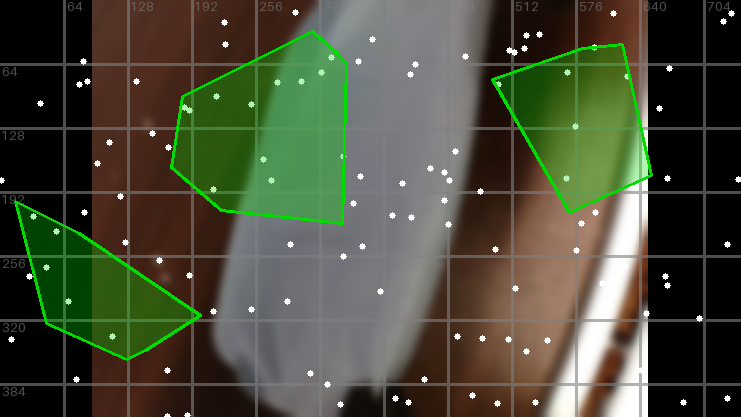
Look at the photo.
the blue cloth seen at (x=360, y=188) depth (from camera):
0.116 m
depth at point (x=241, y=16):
0.140 m
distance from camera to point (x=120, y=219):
0.133 m
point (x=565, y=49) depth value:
0.117 m
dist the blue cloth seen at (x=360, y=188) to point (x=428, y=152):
0.021 m
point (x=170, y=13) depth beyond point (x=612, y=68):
0.035 m
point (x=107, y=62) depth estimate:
0.150 m
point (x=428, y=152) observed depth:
0.111 m
